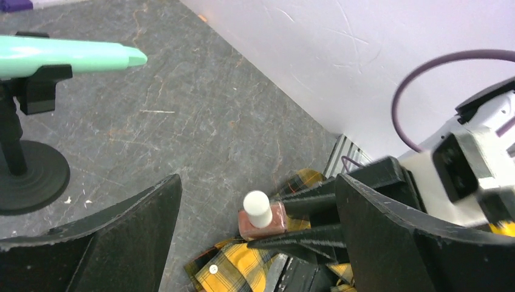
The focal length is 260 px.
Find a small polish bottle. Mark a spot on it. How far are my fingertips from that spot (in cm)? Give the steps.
Where the fingertips would meet: at (258, 179), depth ≈ 14.9 cm
Small polish bottle: at (262, 216), depth ≈ 16.6 cm
Forward = object depth - fingertip depth = 16.6 - 14.9 = 1.7 cm
Right of the fingertips ≈ 0.2 cm
Down from the fingertips ≈ 2.5 cm
Total distance = √(forward² + right² + down²) = √(1.7² + 0.2² + 2.5²) = 3.0 cm
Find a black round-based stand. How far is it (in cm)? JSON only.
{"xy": [31, 190], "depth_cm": 35.0}
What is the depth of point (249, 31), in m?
0.802
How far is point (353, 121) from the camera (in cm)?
82.1
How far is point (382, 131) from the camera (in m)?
0.796
